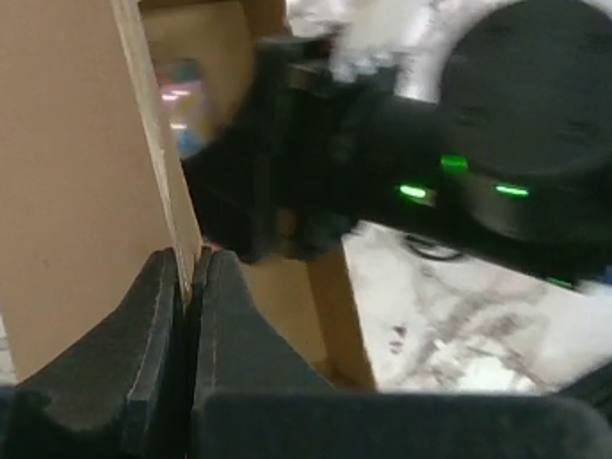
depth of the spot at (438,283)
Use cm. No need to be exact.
51cm
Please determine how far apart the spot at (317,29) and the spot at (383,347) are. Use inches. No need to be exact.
9in
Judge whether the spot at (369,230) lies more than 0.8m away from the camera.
No
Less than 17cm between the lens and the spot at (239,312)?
Yes
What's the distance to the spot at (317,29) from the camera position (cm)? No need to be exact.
47cm
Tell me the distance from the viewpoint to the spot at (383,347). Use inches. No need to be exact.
19in
